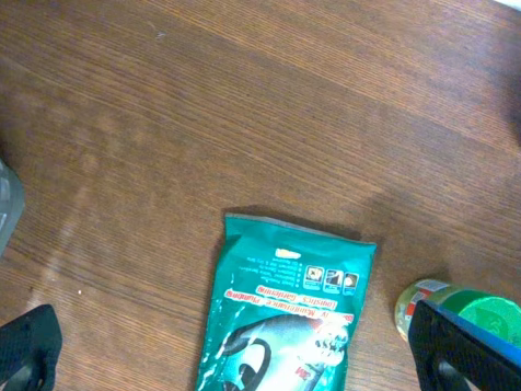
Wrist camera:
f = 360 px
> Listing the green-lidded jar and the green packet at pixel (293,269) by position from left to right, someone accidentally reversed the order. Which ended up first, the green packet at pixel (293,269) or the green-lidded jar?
The green-lidded jar
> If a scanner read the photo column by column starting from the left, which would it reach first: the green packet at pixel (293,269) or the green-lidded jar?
The green packet
